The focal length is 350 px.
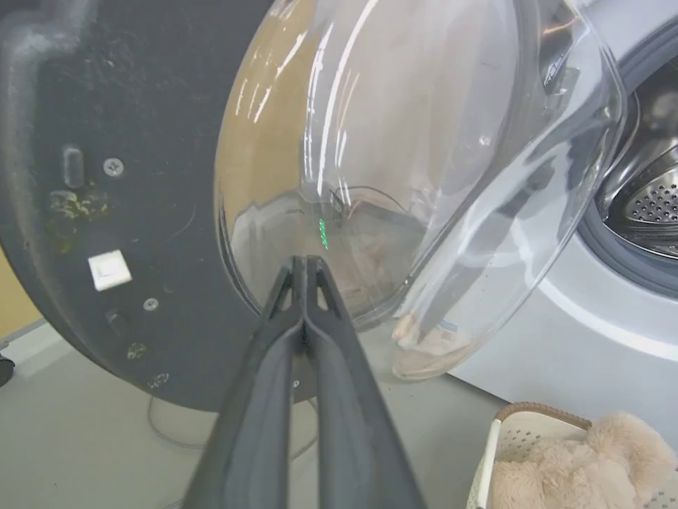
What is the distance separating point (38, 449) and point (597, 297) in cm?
89.5

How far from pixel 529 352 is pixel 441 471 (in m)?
0.23

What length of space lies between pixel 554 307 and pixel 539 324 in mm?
37

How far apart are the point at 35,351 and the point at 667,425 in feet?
3.77

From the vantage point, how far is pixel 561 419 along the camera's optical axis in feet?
1.56

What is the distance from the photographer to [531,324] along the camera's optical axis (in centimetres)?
53.7

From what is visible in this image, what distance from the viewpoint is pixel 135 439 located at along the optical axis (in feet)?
1.80

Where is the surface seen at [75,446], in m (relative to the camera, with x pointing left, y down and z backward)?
(0.440, 0.322, -0.527)

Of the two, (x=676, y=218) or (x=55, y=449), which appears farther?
(x=676, y=218)

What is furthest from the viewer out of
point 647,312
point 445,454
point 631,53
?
point 445,454

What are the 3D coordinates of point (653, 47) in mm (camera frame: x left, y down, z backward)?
(-323, -212, -349)

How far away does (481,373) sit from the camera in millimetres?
631

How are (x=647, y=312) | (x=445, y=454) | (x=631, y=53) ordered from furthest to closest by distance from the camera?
(x=445, y=454), (x=647, y=312), (x=631, y=53)

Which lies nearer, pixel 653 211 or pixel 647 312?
pixel 647 312

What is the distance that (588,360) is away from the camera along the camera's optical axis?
0.52 meters

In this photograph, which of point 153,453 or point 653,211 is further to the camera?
point 653,211

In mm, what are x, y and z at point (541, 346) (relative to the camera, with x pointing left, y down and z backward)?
(-308, 141, -547)

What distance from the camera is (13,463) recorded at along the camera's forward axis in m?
0.49

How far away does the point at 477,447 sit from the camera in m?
0.58

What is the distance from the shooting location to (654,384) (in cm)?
48.7

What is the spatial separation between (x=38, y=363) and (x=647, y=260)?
3.504 feet

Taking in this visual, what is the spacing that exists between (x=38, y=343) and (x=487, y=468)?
0.90 m

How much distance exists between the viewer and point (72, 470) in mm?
496
